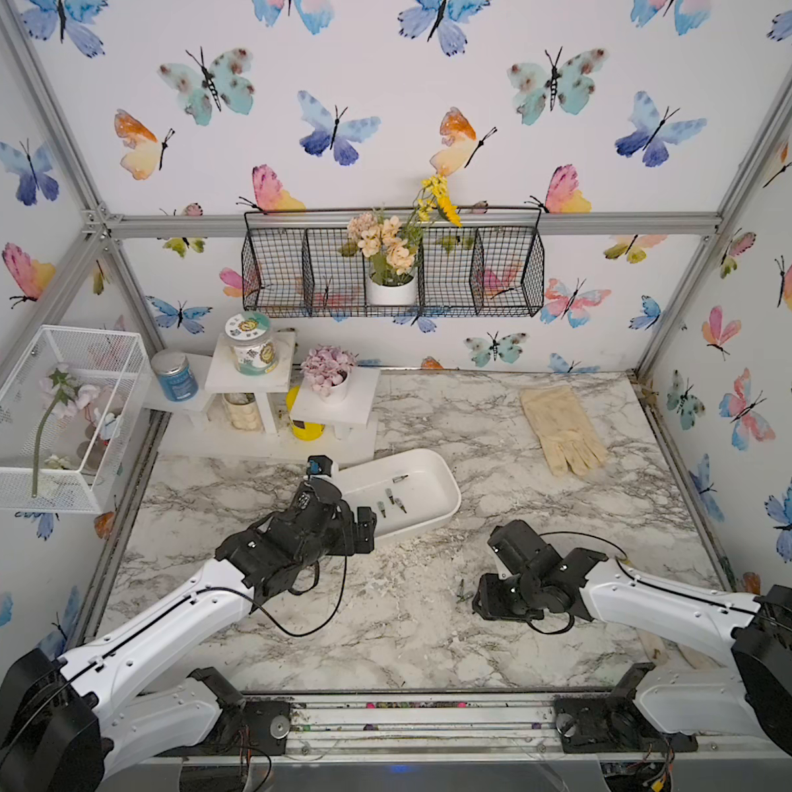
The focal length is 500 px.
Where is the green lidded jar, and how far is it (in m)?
(253, 353), 0.866 m
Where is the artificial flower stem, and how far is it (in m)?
(66, 396), 0.763 m
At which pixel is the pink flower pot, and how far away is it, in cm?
(327, 368), 88.3 cm
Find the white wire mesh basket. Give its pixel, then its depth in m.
(65, 423), 0.759 m
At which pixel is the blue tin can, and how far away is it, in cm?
(173, 368), 90.9 cm
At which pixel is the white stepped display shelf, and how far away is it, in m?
(235, 417), 1.071 m
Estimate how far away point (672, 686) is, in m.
0.595
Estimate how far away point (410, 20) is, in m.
0.738
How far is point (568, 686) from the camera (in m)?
0.797
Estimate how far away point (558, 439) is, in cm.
109.4
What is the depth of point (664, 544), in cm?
94.5
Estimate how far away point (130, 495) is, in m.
1.069
